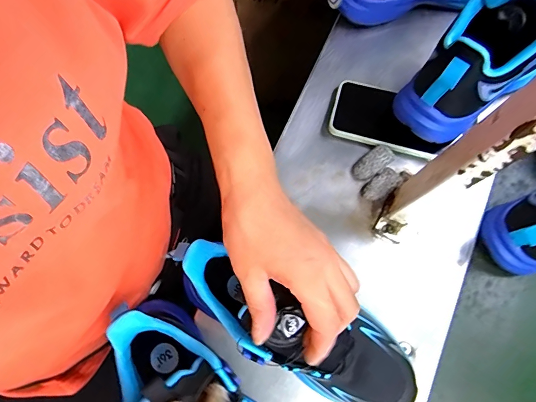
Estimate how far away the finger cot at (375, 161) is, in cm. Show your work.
Opposite edges: (353, 177), (390, 149)
Physical span ≈ 5.4 cm
Span in pixels = √((390 − 353)² + (177 − 149)²) = 46 px
Focal length ≈ 380 px
Distance = focal length × physical span / span in pixels = 380 × 5.4 / 46 = 44.6 cm
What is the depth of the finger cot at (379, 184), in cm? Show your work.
Opposite edges: (364, 199), (398, 171)
Physical span ≈ 4.9 cm
Span in pixels = √((398 − 364)² + (199 − 171)²) = 44 px
Distance = focal length × physical span / span in pixels = 380 × 4.9 / 44 = 42.3 cm
